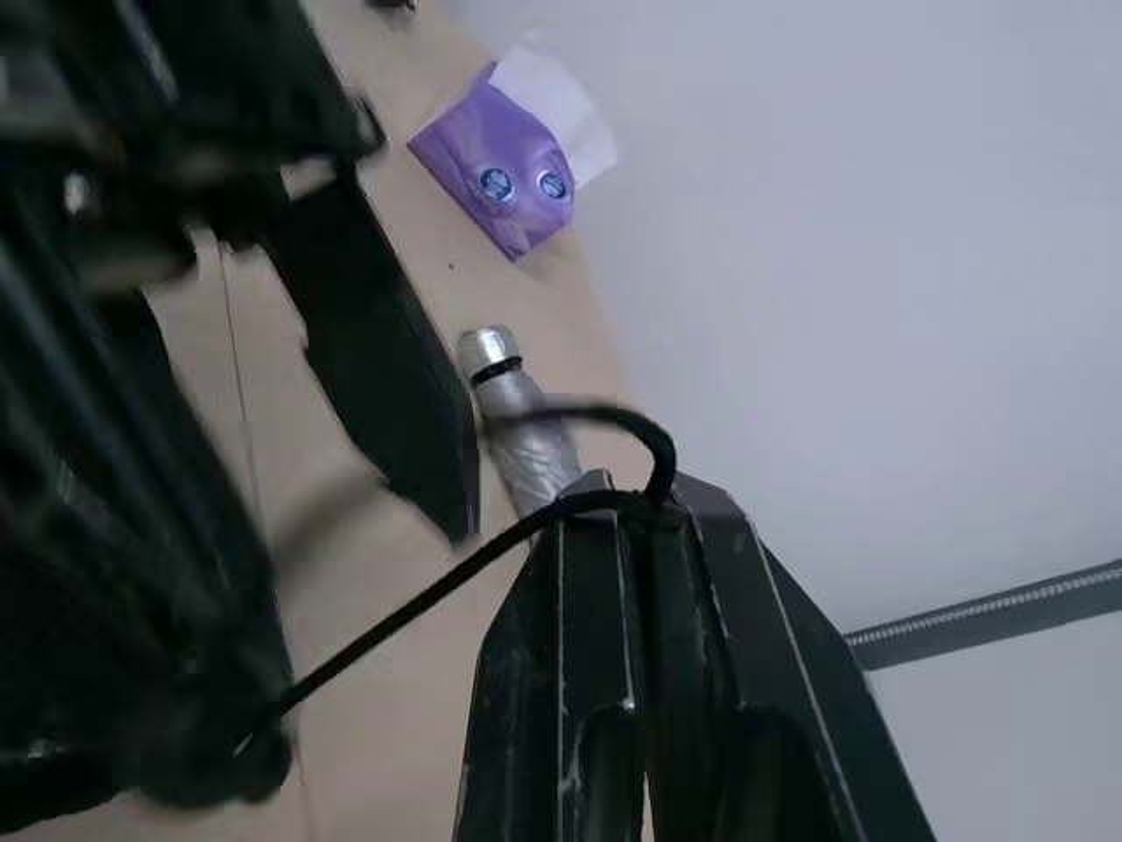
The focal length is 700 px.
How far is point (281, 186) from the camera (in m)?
0.118
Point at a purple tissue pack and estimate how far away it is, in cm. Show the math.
Pixel: (488, 149)
Endpoints: (452, 107), (561, 227)
Apparent size = √((561 − 452)² + (227 − 107)²) = 162 px
Actual size ≈ 10.6 cm
Distance from the camera = focal length × actual size ÷ apparent size = 700 × 10.6 ÷ 162 = 45.8 cm
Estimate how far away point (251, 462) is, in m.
0.271
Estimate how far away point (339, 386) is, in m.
0.132
